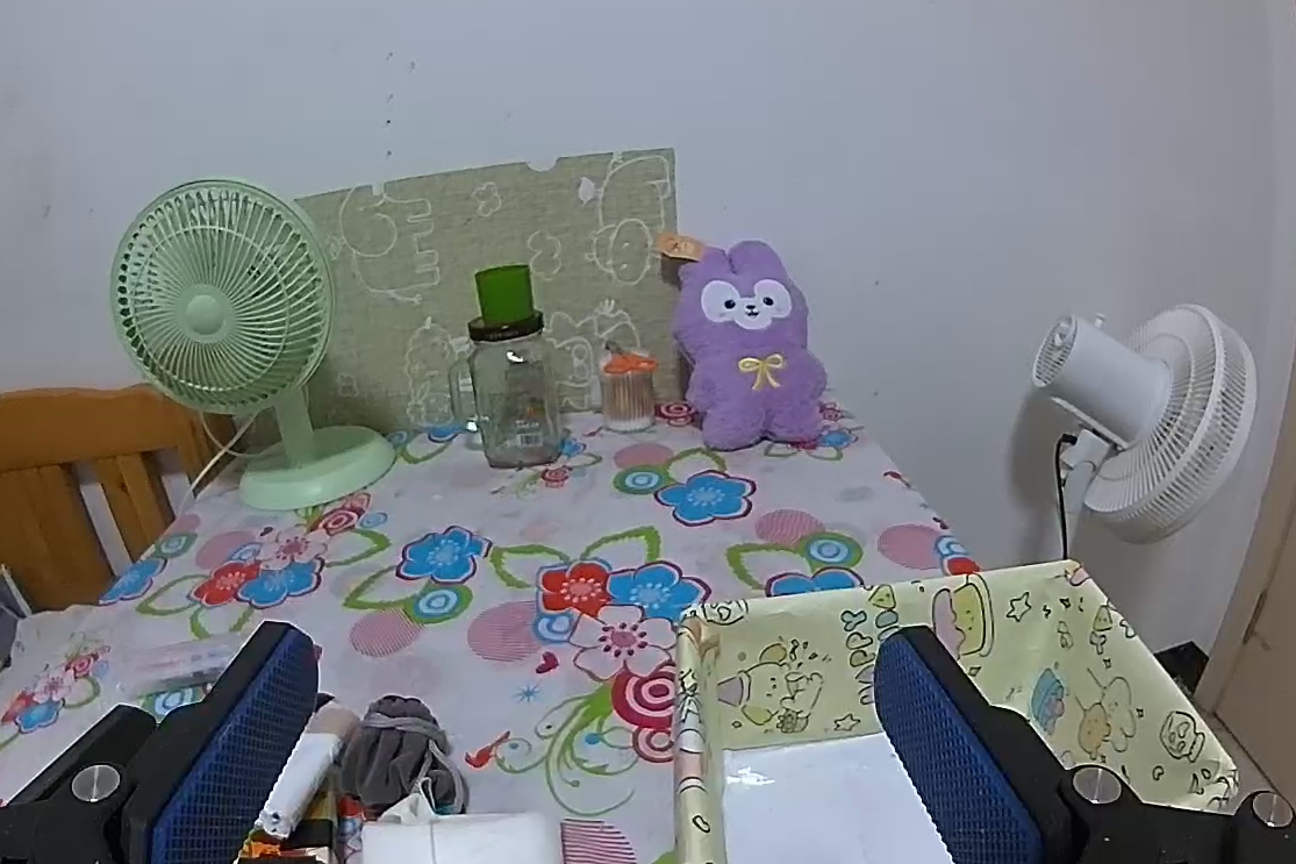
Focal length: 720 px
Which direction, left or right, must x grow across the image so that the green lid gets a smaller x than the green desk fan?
Left
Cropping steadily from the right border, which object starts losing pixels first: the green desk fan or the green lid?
The green lid
